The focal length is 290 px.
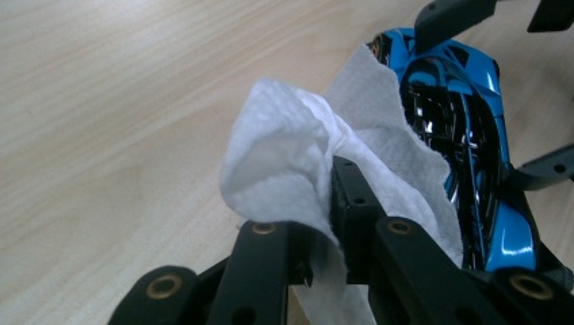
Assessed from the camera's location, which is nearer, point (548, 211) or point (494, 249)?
point (494, 249)

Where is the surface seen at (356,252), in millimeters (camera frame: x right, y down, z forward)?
(16, 21, 70)

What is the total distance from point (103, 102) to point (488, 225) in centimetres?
17.7

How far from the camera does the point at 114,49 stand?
6.00 inches

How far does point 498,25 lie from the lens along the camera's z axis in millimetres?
213

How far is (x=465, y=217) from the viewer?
113mm

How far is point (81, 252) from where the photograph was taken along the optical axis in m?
0.114

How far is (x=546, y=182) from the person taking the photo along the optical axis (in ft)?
0.346

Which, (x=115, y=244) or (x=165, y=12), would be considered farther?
(x=165, y=12)

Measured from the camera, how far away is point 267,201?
0.238ft

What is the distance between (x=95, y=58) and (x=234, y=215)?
10.9cm

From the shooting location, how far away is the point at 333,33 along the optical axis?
0.183 meters

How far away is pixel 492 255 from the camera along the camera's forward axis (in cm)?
11.2

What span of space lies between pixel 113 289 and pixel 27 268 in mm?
32

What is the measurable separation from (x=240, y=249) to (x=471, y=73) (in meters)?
0.158

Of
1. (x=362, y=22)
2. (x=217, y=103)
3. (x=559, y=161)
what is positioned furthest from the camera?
(x=362, y=22)

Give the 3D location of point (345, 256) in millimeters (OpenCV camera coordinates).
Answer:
(14, 22, 70)

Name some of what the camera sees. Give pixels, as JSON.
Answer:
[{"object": "crumpled white paper wipe", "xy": [305, 156]}]
